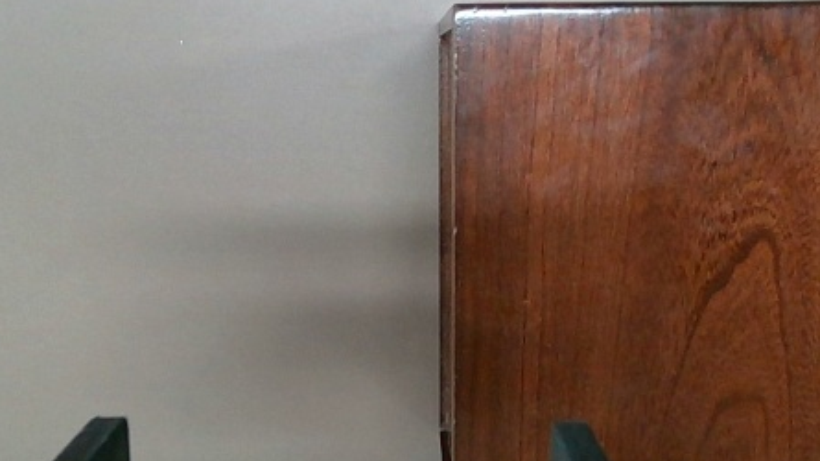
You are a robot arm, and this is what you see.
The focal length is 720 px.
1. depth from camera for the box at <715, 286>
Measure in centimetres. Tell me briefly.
Approximately 36.7 cm.
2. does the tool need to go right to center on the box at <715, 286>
yes
